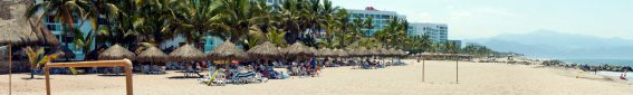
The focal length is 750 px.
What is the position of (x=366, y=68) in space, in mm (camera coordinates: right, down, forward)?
(3199, 1336, 47277)

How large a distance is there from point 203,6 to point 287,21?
1454 cm

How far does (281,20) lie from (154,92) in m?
36.7

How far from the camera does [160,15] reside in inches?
1605

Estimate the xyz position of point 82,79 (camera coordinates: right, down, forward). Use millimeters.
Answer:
(-7924, 1109, 26581)

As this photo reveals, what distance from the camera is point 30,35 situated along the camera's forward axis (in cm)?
3498

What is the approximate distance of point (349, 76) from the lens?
33061 millimetres

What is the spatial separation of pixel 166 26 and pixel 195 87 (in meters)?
20.0

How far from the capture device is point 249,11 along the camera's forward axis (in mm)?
49506

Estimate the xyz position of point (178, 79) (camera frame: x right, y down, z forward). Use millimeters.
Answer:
(-4916, 1167, 27671)

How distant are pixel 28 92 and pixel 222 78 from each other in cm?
599

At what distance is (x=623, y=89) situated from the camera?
2658cm

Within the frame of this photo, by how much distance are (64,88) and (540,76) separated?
27.6 metres

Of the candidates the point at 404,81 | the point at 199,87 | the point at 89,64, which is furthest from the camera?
the point at 404,81

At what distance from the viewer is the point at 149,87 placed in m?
22.4

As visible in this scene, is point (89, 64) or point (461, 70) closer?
point (89, 64)

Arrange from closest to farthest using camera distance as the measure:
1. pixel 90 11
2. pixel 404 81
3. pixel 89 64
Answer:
pixel 89 64 < pixel 404 81 < pixel 90 11

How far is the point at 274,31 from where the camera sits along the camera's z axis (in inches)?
2021

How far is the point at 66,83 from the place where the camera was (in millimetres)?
24365

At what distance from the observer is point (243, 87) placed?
22.0m

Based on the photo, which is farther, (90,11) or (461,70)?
(461,70)

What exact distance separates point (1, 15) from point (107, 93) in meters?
26.4

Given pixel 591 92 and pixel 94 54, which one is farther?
pixel 94 54
